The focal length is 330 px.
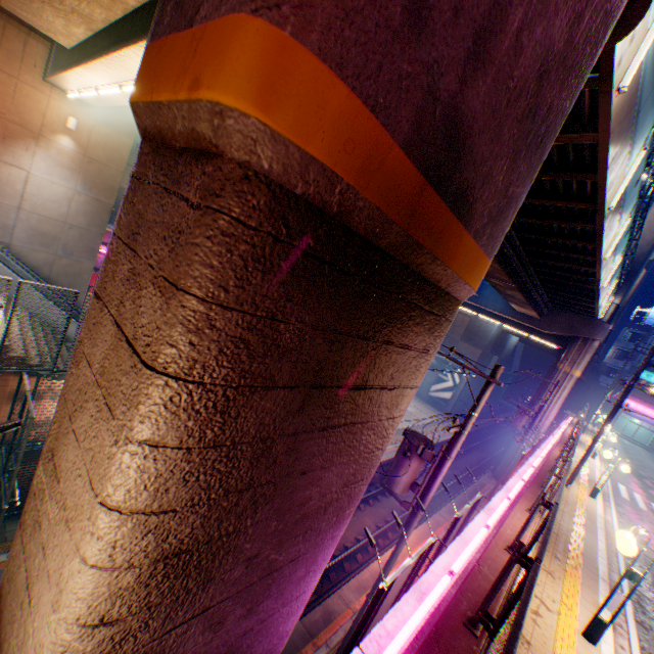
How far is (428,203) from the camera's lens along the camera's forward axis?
2156mm

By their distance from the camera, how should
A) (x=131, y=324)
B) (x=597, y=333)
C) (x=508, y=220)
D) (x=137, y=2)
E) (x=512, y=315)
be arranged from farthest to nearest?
1. (x=512, y=315)
2. (x=597, y=333)
3. (x=137, y=2)
4. (x=508, y=220)
5. (x=131, y=324)

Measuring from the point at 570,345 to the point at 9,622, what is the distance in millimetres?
32384

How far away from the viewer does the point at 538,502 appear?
591 centimetres

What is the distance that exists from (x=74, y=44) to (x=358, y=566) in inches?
840

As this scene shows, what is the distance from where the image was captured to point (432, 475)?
29.5 ft

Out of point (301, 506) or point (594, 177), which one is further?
point (594, 177)

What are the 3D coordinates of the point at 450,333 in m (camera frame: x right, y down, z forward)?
(15.83, 0.85, 42.03)

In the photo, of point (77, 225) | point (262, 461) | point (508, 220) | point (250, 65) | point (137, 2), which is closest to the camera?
point (250, 65)

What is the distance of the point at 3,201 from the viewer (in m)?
12.9

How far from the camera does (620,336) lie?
1980 inches

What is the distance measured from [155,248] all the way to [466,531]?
8.71 meters

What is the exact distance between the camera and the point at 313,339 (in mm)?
2029

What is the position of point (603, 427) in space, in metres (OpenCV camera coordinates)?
(11.68, 4.25, 13.81)

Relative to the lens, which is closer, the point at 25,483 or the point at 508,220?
the point at 508,220

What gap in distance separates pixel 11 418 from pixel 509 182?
474 inches

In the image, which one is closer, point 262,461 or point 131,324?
point 131,324

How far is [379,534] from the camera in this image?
1747 centimetres

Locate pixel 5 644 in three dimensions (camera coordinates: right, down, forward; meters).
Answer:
(-2.30, 2.27, 2.34)

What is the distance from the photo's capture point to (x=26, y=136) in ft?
41.2

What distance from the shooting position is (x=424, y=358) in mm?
3365

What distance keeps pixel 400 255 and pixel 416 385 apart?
1.78m

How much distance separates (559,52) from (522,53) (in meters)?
0.64
